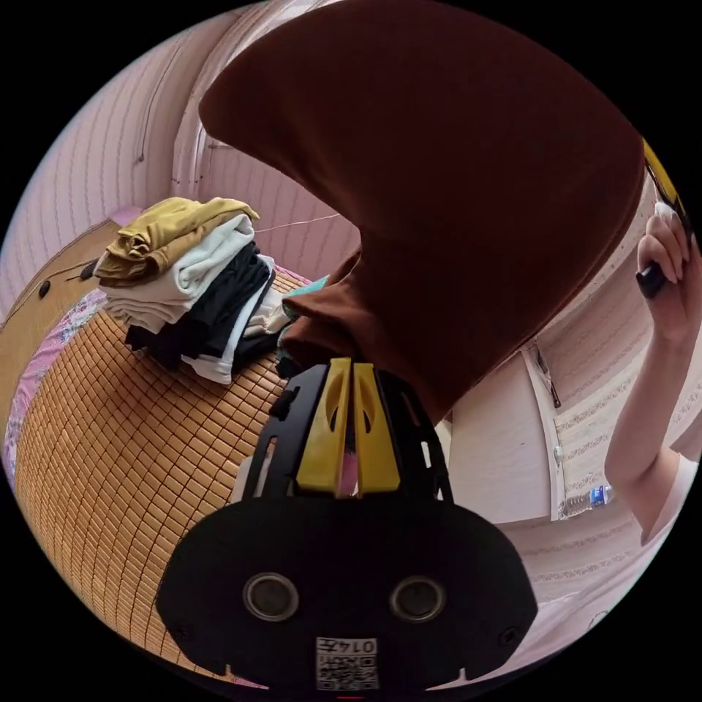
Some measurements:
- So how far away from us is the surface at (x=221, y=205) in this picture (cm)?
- About 27.1 cm from the camera.
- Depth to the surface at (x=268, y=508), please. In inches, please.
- Somewhere near 1.8 in.
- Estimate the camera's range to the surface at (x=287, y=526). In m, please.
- The surface at (x=287, y=526) sits about 0.043 m away.
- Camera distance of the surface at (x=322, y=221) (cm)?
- The camera is 105.2 cm from the surface at (x=322, y=221).
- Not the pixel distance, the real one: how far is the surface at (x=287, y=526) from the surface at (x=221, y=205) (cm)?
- Close to 46.1 cm.
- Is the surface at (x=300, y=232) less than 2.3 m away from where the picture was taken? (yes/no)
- Yes.
